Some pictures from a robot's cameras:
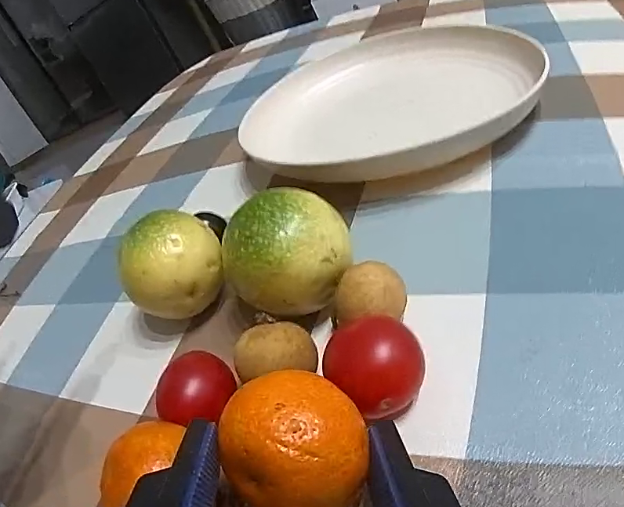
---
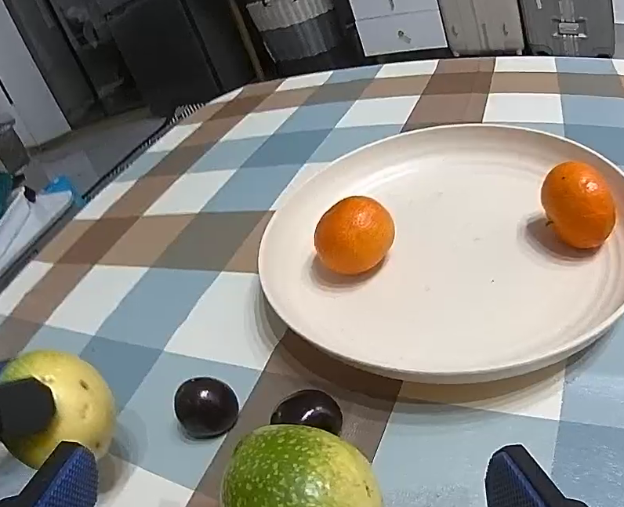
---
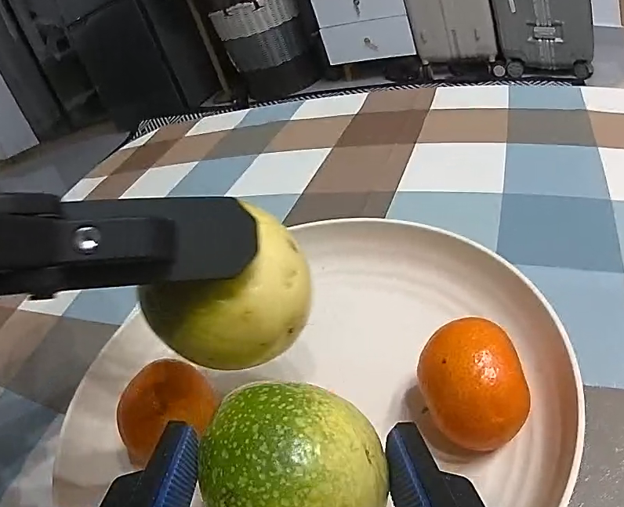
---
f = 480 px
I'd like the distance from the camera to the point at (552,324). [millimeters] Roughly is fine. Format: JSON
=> {"estimate_mm": 150}
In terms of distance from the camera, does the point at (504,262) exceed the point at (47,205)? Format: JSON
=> {"estimate": true}
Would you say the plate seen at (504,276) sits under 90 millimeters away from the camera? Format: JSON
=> {"estimate": false}
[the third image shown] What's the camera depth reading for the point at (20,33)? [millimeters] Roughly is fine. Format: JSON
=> {"estimate_mm": 2167}
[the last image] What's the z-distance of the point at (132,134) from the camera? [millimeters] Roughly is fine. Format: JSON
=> {"estimate_mm": 2185}
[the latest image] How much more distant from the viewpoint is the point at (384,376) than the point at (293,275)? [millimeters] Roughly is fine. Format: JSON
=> {"estimate_mm": 56}
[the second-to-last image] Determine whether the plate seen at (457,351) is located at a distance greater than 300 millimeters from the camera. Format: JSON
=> {"estimate": false}
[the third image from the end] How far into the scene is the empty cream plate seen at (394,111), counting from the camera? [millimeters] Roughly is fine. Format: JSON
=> {"estimate_mm": 295}
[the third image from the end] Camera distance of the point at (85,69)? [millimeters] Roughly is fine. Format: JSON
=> {"estimate_mm": 2401}
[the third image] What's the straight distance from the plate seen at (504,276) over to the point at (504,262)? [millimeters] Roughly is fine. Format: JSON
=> {"estimate_mm": 6}
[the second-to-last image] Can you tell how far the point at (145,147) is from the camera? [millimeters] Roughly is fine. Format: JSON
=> {"estimate_mm": 2064}
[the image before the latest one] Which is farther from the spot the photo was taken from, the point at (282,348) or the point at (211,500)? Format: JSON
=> {"estimate": "point at (282,348)"}
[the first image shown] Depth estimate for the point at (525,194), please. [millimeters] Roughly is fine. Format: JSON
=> {"estimate_mm": 201}
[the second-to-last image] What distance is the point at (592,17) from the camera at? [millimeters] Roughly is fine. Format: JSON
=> {"estimate_mm": 1327}
